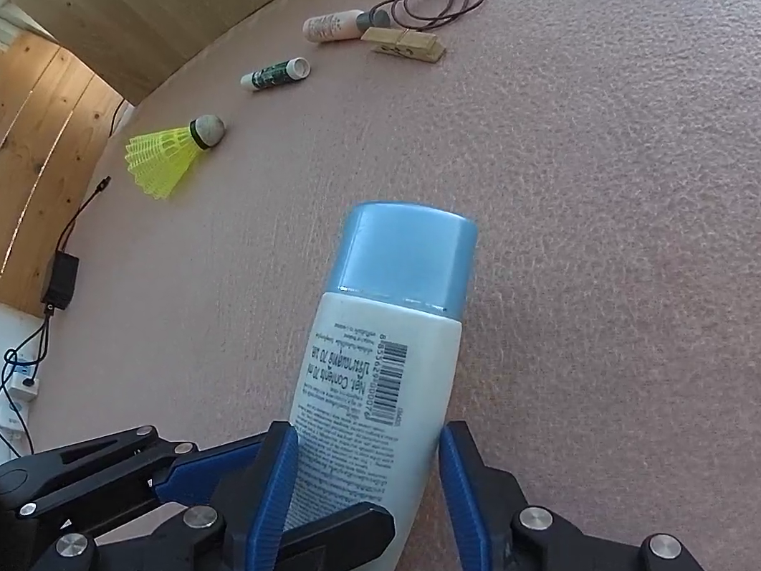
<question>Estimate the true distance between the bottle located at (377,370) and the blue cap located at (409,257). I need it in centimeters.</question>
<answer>3.1</answer>
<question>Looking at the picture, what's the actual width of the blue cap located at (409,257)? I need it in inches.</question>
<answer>1.5</answer>
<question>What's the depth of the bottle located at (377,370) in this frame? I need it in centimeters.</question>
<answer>11.4</answer>
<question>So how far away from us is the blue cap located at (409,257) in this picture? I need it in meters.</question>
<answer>0.117</answer>
